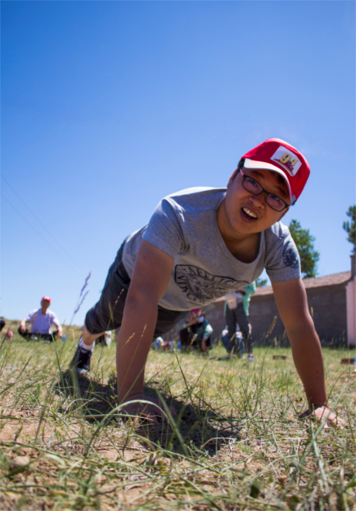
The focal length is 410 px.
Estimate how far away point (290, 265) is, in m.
1.268
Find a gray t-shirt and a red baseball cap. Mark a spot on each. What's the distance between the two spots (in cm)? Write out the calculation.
Gray t-shirt: at (207, 249), depth: about 125.0 cm
Red baseball cap: at (280, 163), depth: about 114.9 cm
Offset across the image: about 30.9 cm
Depth offset = 125.0 - 114.9 = 10.1 cm
Straight-line distance = sqrt(offset across the image^2 + depth offset^2) = sqrt(30.9^2 + 10.1^2) = 32.5 cm
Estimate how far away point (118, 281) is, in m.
1.519
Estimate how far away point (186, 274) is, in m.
1.365
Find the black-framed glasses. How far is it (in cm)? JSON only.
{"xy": [259, 189], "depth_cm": 113.9}
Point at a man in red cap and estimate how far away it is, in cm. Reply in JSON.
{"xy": [210, 269], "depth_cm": 129.8}
